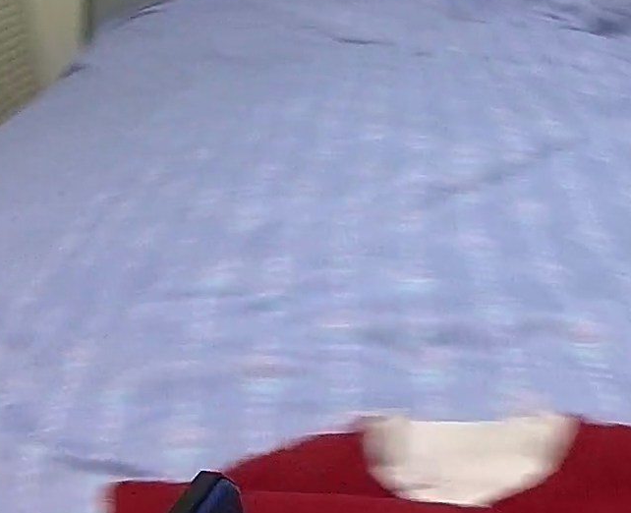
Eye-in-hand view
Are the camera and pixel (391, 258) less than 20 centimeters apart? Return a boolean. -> False
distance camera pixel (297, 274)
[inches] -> ~18.0 inches.
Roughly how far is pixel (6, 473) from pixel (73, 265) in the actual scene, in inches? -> ~9.4 inches.
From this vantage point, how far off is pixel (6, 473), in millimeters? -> ~344 millimeters.
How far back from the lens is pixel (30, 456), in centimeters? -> ~35.1 centimeters.
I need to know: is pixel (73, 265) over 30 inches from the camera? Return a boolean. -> False
